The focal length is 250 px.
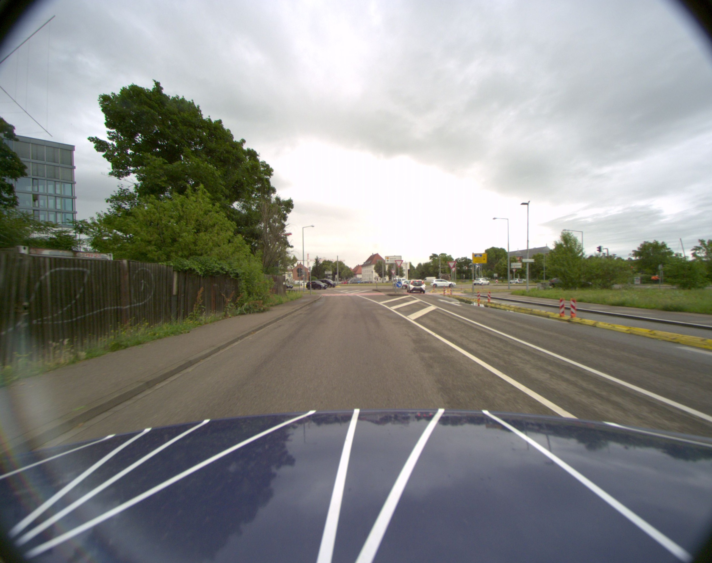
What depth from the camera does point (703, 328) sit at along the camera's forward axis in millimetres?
7584

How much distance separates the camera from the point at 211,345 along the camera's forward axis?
6450 millimetres

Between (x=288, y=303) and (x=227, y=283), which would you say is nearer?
(x=227, y=283)

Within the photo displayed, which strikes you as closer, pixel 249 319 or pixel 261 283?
pixel 249 319

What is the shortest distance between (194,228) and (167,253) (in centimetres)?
177

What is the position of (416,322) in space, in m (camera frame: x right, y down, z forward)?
(2.23, 1.44, 9.36)

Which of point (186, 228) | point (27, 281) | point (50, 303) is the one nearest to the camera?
point (27, 281)

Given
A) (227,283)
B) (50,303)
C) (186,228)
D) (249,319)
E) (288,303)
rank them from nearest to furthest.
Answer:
(50,303)
(249,319)
(227,283)
(186,228)
(288,303)

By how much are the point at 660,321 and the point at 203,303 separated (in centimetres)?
1645

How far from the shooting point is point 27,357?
14.2 ft

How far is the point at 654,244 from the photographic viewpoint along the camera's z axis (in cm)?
6847

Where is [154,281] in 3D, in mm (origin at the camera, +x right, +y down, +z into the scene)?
(-5777, -79, 7131)

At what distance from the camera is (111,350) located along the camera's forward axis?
18.5ft

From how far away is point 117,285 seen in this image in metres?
5.97

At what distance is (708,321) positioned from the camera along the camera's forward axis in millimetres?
8411

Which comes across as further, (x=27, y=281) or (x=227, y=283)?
(x=227, y=283)

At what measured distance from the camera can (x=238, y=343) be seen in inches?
267

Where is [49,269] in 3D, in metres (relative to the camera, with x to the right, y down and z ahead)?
(-5.69, -0.28, 4.62)

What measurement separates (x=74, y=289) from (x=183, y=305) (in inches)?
131

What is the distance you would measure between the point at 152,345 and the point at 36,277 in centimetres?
262

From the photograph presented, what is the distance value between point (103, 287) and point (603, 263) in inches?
1322

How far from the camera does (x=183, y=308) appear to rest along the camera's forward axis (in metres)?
8.32

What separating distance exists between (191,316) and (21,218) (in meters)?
22.9
